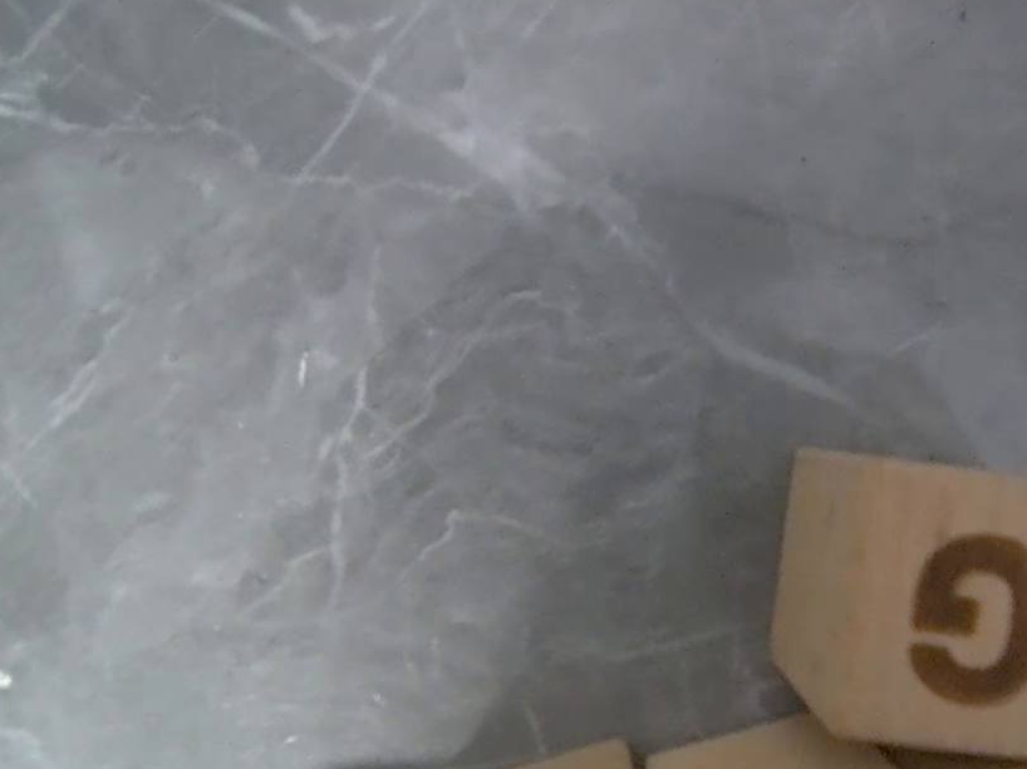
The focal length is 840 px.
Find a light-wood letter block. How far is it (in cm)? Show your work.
Position in the image: (944, 602)
Edges: (927, 747), (963, 469)
Span in the image = √((963 - 927)² + (747 - 469)²) = 280 px
Physical span ≈ 2.9 cm
Depth = focal length × physical span / span in the image = 840 × 2.9 / 280 = 8.7 cm
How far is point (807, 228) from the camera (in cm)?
11.9
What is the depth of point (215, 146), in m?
0.118
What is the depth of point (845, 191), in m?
0.118
